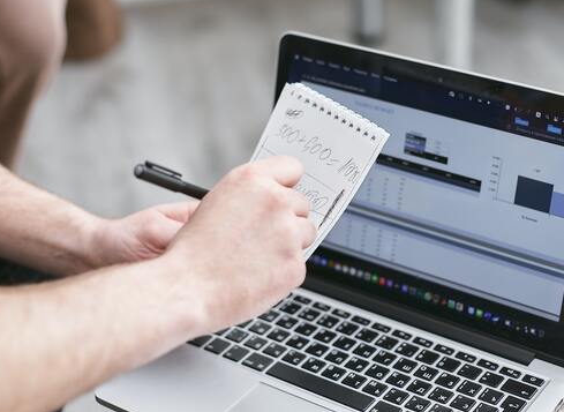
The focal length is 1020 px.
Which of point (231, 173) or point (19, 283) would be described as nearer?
point (231, 173)

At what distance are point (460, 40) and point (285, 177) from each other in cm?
151

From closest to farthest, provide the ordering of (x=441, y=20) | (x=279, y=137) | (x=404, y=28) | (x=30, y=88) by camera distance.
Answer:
(x=279, y=137)
(x=30, y=88)
(x=441, y=20)
(x=404, y=28)

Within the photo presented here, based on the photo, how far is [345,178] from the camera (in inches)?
30.8

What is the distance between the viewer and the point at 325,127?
800 millimetres

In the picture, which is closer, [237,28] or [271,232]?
[271,232]

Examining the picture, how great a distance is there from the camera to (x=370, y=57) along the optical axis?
34.8 inches

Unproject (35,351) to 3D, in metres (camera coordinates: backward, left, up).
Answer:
(-0.66, 0.16, -0.09)

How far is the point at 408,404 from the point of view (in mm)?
798

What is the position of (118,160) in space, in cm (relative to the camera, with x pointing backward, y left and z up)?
(-216, 35, 10)

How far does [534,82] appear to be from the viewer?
231 centimetres

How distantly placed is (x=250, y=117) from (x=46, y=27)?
0.73 m

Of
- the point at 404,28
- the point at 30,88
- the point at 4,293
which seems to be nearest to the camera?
the point at 4,293

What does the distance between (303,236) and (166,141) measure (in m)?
1.48

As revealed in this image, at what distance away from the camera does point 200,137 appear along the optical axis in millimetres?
2213

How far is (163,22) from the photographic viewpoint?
2.78m

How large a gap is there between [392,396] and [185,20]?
2.11 meters

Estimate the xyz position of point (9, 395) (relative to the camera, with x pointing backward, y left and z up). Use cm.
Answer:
(-65, 17, -12)

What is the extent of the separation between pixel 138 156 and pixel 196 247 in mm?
1460

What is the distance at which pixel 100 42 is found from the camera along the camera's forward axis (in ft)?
8.44

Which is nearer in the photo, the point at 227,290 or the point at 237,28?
the point at 227,290

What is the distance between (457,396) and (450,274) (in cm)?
12

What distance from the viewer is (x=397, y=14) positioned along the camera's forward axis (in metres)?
2.70
